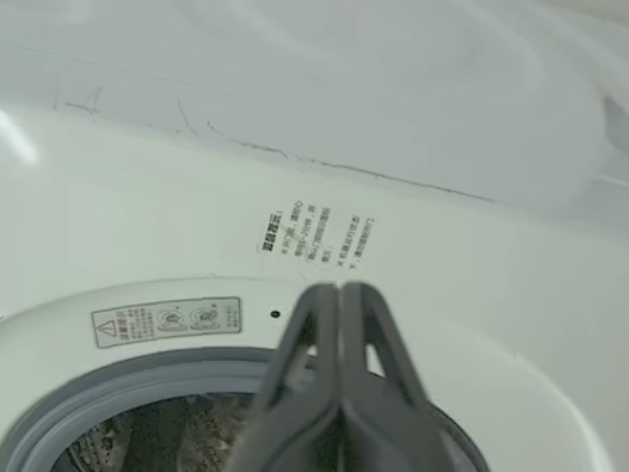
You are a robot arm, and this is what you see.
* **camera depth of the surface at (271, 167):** 30.4 cm
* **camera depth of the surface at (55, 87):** 30.3 cm
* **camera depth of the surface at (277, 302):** 36.9 cm
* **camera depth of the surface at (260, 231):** 32.0 cm
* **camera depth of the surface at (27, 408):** 41.4 cm
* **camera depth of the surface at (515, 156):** 36.5 cm
